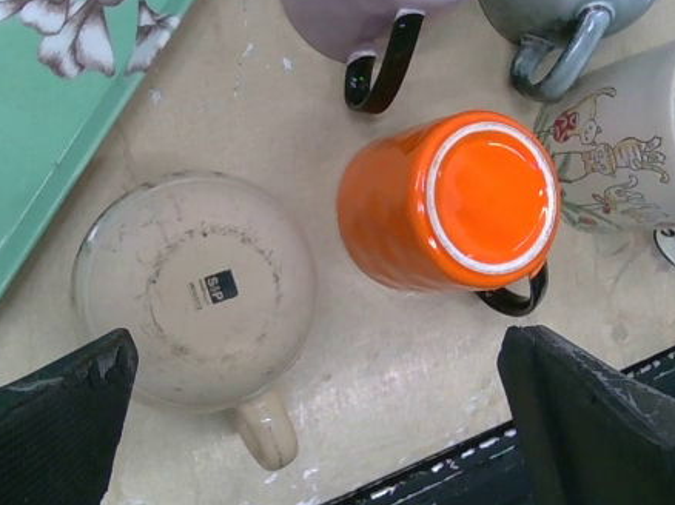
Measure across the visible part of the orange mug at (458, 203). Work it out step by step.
True size: about 11.0 cm
Edge pixels: (343, 177), (556, 226)
Size in the image = sqrt((556 - 343)^2 + (226 - 177)^2) = 219 px
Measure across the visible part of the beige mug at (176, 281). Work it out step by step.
True size: about 9.3 cm
Edge pixels: (88, 234), (299, 348)
Size in the image = sqrt((299 - 88)^2 + (348 - 234)^2) = 240 px
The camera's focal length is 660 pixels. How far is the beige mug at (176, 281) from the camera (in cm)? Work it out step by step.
Distance from the camera = focal length * true size / size in the image = 660 * 9.3 / 240 = 25.6 cm
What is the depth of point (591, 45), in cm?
34.9
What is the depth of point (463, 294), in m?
0.389
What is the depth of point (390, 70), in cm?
31.3
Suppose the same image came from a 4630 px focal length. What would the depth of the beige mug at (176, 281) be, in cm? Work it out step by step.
Distance from the camera = focal length * true size / size in the image = 4630 * 9.3 / 240 = 179.4 cm
